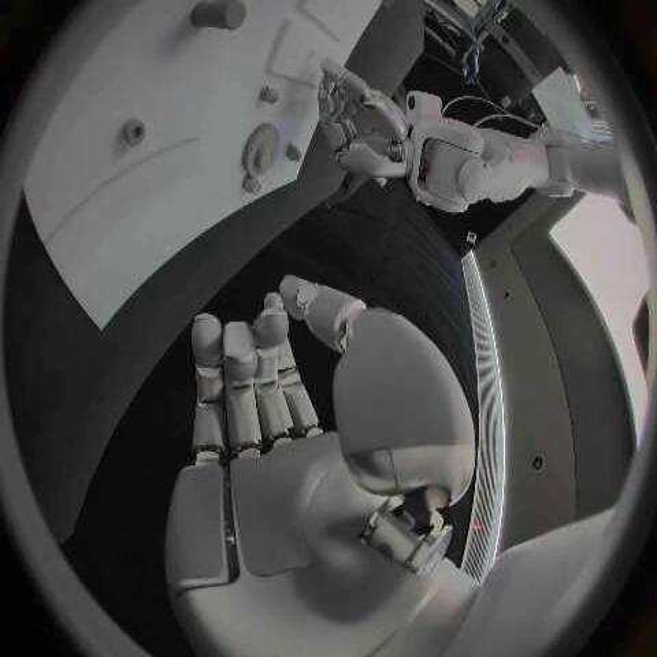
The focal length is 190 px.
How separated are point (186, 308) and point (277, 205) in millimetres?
255

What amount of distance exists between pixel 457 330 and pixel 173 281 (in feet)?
6.189

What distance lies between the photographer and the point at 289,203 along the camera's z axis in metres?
0.410

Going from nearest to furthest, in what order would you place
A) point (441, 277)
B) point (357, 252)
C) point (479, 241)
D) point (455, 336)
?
point (357, 252) < point (455, 336) < point (441, 277) < point (479, 241)

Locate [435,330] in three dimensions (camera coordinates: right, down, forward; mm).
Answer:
(841, 18, 1225)

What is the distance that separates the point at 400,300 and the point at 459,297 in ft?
3.837

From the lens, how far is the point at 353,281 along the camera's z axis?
1003 millimetres

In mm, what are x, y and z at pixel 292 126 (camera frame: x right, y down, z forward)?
(-47, -240, 208)

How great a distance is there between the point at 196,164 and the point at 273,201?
0.228 m

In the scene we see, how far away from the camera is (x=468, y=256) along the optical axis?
7.500 ft

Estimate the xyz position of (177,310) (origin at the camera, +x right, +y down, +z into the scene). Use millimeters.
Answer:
(-237, -23, 241)

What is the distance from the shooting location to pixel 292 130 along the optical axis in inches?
8.51

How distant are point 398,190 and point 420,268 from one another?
1.184m

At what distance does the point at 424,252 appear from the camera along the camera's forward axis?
64.82 inches

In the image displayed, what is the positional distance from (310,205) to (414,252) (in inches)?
51.39

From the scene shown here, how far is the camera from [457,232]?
7.444 ft

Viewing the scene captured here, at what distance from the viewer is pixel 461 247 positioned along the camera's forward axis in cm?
233.3

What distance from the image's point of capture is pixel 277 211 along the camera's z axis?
38.4 cm

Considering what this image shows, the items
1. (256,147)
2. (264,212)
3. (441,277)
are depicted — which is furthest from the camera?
(441,277)

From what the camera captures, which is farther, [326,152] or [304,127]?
[326,152]

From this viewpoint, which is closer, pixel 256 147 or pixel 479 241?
pixel 256 147

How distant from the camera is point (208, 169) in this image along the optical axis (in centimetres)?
14.4

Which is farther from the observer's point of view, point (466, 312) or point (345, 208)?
point (466, 312)
